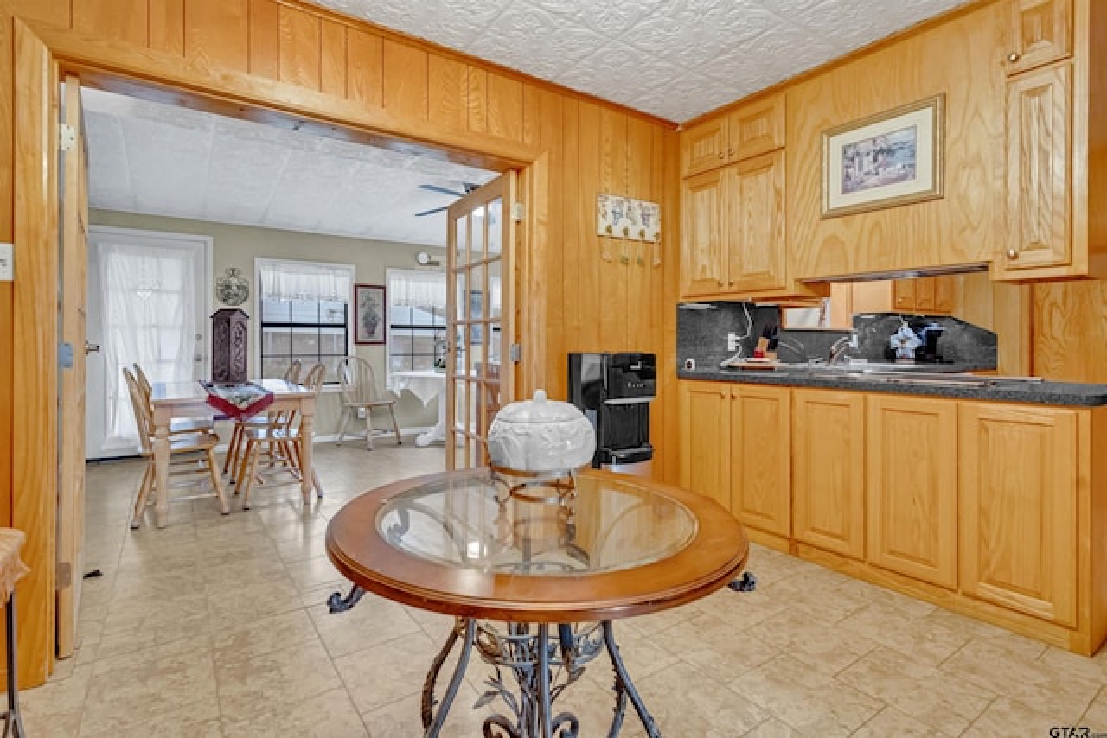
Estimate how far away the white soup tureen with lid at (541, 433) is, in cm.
118.6
